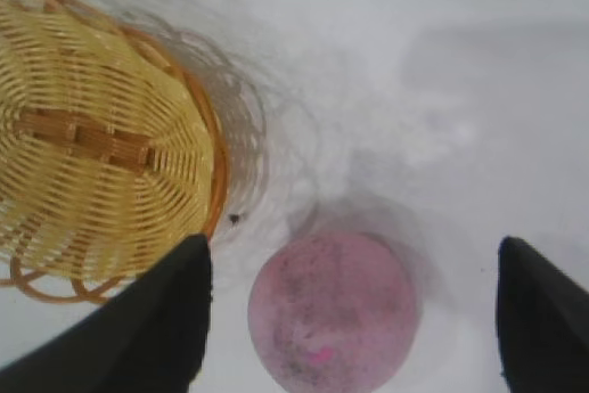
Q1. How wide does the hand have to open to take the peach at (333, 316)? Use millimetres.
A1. Approx. 64 millimetres.

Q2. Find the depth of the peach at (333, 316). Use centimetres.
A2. Approx. 19.9 centimetres.

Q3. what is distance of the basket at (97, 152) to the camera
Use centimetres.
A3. Approx. 26.3 centimetres.

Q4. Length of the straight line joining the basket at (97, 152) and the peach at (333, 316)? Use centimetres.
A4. Approx. 13.6 centimetres.

